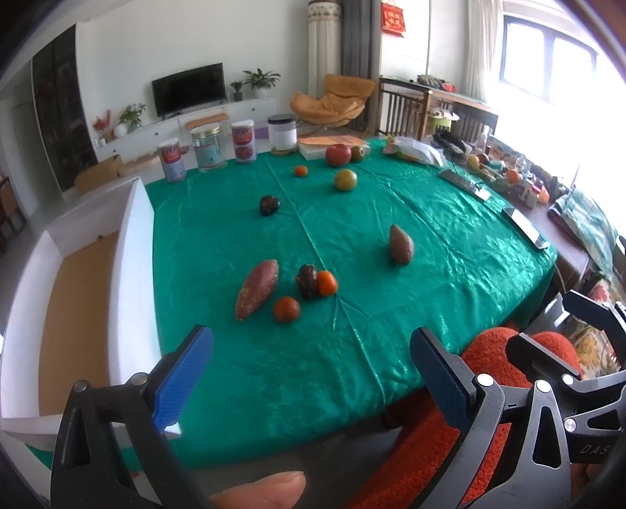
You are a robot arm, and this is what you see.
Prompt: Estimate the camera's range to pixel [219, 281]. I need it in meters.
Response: About 0.335 meters.

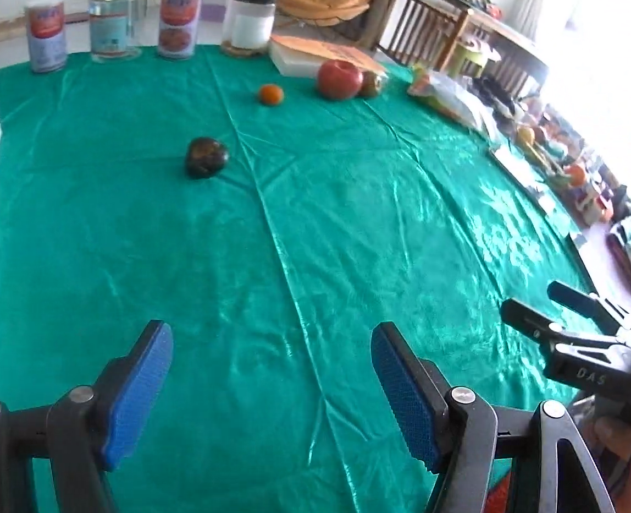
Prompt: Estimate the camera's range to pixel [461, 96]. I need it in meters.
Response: About 0.561 meters.

